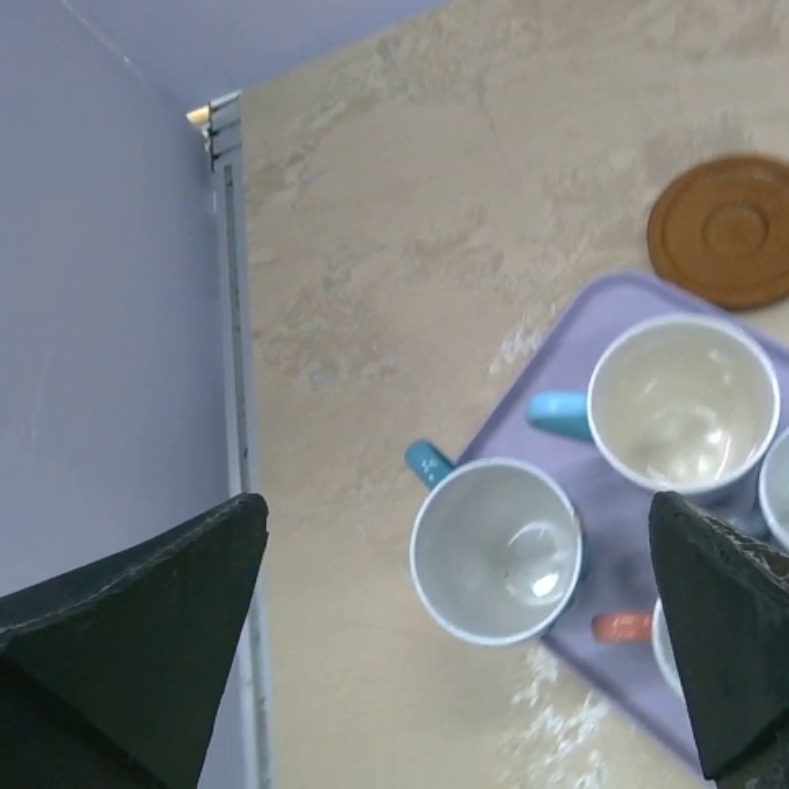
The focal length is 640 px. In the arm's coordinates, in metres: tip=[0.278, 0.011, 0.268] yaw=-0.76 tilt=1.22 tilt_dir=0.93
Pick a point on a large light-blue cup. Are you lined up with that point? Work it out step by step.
Large light-blue cup: at (678, 406)
Where the gripper would land if lowered straight down: (573, 572)
Offset right in the image ≈ 0.051 m
Offset up in the image ≈ 0.095 m
Image right, in the arm's axes = (cos(yaw), sin(yaw)) = (cos(-0.76), sin(-0.76)) = (0.725, -0.689)
Image up, in the arm's axes = (-sin(yaw), cos(yaw)) = (0.689, 0.725)
Move = offset right × image right + offset up × image up = 0.051 × (0.725, -0.689) + 0.095 × (0.689, 0.725) = (0.102, 0.034) m
New position = tip + move = (0.278, 0.011) + (0.102, 0.034) = (0.380, 0.045) m
Distance to move = √(0.102² + 0.034²) = 0.108 m
Lined up (within 0.02 m)? 0.108 ≥ 0.02, so no
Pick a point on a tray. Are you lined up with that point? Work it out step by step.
Tray: at (612, 303)
Where the gripper would land if lowered straight down: (573, 572)
Offset right in the image ≈ 0.017 m
Offset up in the image ≈ 0.180 m
Image right, in the arm's axes = (cos(yaw), sin(yaw)) = (cos(-0.76), sin(-0.76)) = (0.725, -0.689)
Image up, in the arm's axes = (-sin(yaw), cos(yaw)) = (0.689, 0.725)
Move = offset right × image right + offset up × image up = 0.017 × (0.725, -0.689) + 0.180 × (0.689, 0.725) = (0.136, 0.119) m
New position = tip + move = (0.278, 0.011) + (0.136, 0.119) = (0.414, 0.130) m
Distance to move = √(0.136² + 0.119²) = 0.181 m
Lined up (within 0.02 m)? 0.181 ≥ 0.02, so no
